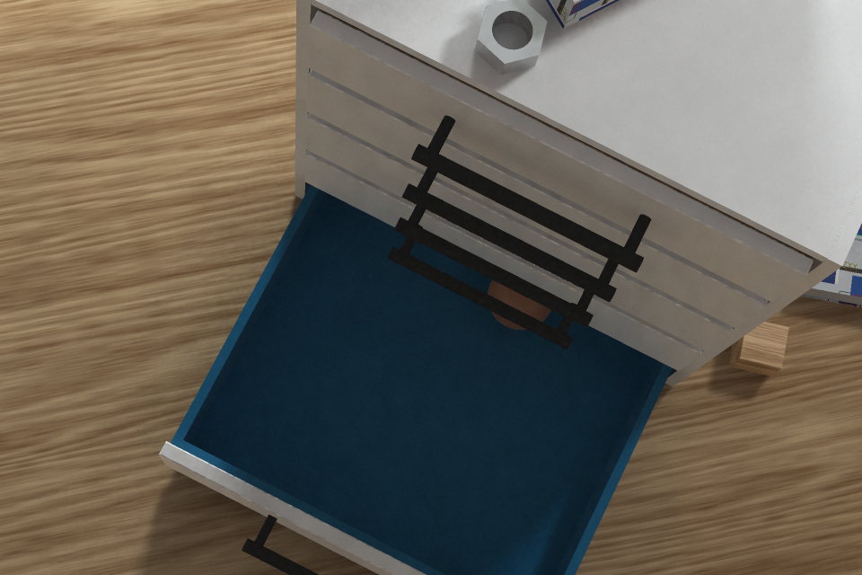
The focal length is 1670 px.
<question>Can you tell how far the cube located at [760, 349] is from the camera?</question>
<answer>144 cm from the camera.</answer>
<question>From the camera, how far is the nut located at [519, 18]?</question>
<answer>It's roughly 102 cm from the lens.</answer>
<question>Need the closer of pixel [275, 234] and pixel [549, 233] to the camera.</question>
<answer>Pixel [549, 233], by the look of it.</answer>
